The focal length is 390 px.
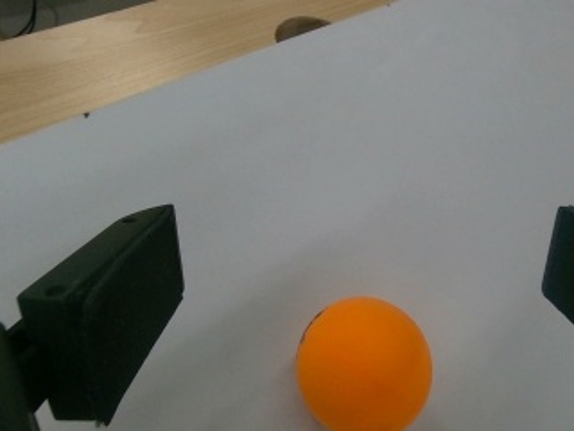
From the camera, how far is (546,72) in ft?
0.761

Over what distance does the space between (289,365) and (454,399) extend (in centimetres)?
5.9

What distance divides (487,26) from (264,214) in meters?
0.214

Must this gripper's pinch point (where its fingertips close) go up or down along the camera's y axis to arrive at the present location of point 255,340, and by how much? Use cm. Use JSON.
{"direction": "down", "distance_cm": 4.2}

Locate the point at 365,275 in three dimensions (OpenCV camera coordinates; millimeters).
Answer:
(31, 24, 154)

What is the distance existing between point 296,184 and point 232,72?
0.258 feet

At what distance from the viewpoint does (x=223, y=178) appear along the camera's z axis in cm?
17.5

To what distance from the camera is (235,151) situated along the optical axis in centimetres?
18.3

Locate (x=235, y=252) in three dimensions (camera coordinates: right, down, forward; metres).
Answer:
(-0.020, 0.015, 0.156)

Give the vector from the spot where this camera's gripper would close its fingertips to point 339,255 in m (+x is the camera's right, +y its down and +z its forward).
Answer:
(0.002, 0.014, 0.047)

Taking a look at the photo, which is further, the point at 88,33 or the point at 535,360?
the point at 88,33

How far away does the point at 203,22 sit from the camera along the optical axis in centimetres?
26.8

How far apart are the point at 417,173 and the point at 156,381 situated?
0.456 feet

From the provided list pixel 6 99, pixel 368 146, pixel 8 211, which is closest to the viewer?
pixel 8 211

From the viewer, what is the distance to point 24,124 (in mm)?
212

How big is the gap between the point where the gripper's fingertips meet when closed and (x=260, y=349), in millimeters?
60

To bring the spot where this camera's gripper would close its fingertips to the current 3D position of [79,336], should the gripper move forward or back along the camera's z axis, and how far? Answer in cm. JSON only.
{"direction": "back", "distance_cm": 4.8}

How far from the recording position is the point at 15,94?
222mm

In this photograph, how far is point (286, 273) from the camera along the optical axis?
153 millimetres

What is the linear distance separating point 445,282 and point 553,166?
9.9 cm

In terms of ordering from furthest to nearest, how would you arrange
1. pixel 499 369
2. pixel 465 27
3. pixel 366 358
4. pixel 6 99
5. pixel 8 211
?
pixel 465 27, pixel 6 99, pixel 8 211, pixel 499 369, pixel 366 358

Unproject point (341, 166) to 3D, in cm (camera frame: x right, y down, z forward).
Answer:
(2.6, -2.3, 18.2)

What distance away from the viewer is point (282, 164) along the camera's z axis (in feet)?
0.592

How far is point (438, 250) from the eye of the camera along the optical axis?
0.530ft

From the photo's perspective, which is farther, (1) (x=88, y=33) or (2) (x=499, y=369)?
(1) (x=88, y=33)

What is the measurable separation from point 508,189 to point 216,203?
0.139m
